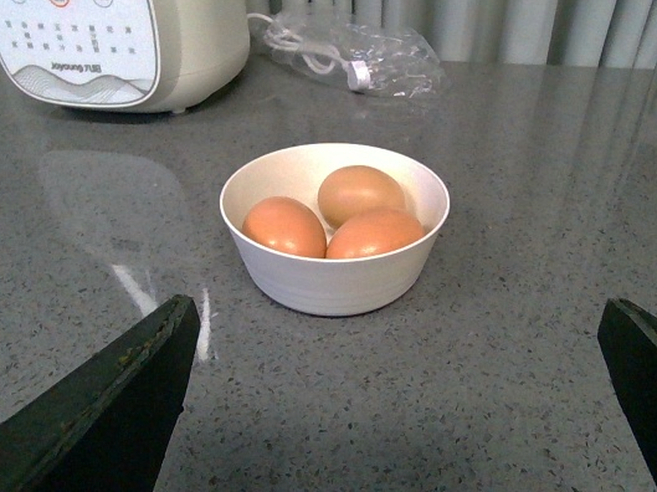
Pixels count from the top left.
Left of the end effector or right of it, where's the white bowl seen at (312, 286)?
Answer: Pretty sure it's left.
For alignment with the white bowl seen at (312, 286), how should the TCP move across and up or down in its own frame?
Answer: Go 1.0 in left and 3.0 in down.
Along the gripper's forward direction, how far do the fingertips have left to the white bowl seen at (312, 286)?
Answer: 3.9 in from the fingertips.
